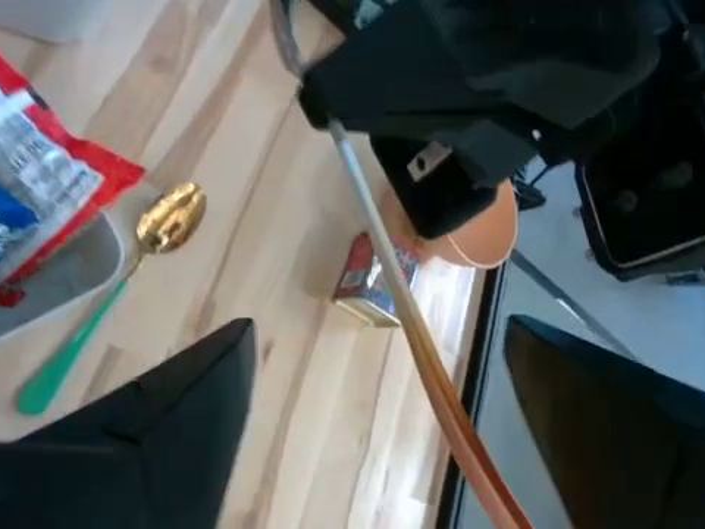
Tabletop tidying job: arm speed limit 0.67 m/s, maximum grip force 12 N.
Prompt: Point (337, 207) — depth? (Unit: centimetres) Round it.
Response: 51

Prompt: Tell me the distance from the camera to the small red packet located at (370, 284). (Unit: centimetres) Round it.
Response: 47

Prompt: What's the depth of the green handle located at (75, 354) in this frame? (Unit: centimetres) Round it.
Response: 34

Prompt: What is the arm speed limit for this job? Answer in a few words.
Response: 0.67 m/s

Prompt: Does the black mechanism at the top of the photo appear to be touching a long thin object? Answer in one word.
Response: Yes

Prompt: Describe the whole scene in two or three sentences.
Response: Black robot parts reach over a pale wooden surface, with a long thin item running diagonally across the view. A gold spoon lies on the left beside a light container with a red and white packet. A small red and blue box and an orange cup sit near the edge of the surface.

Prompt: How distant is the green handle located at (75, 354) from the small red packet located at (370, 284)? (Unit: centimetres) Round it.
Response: 25

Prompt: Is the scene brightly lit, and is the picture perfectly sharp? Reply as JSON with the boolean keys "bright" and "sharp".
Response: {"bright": true, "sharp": false}

